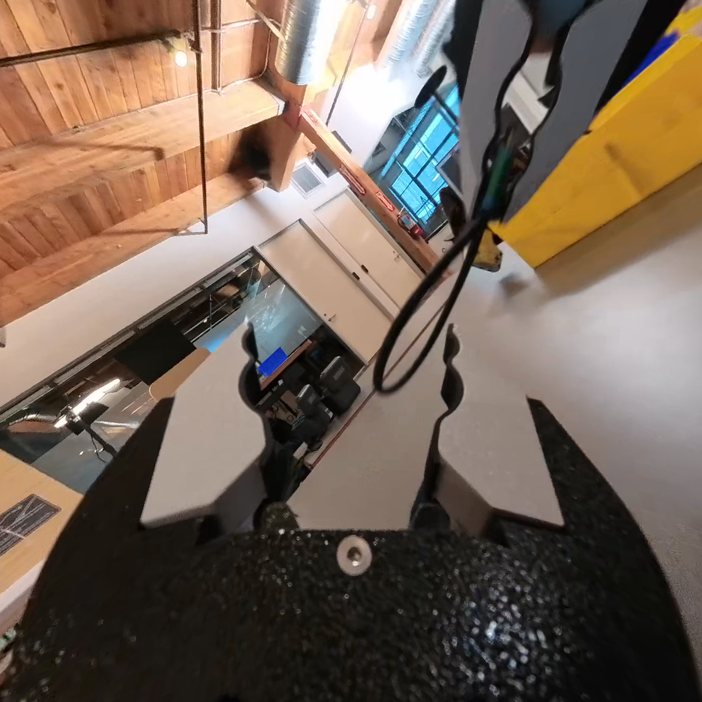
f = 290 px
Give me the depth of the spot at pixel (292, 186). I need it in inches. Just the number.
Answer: 189.6
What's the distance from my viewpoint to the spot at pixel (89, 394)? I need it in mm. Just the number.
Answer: 1337
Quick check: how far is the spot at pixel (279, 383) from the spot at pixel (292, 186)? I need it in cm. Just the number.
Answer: 422.5
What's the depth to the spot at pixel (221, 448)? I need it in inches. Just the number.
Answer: 2.8
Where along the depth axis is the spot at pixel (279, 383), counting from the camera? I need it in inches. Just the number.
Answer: 69.7
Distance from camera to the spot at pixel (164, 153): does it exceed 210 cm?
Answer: yes
